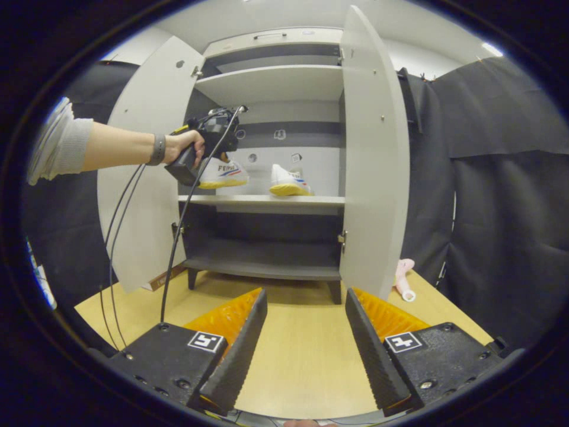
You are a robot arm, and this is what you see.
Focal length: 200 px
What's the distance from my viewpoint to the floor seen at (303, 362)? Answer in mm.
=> 258 millimetres
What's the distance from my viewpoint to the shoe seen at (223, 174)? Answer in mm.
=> 433 millimetres
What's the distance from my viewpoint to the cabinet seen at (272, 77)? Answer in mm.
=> 464 millimetres
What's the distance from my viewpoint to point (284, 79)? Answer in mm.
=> 472 millimetres
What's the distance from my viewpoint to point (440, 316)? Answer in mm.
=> 308 millimetres
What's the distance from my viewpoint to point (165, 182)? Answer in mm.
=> 430 millimetres
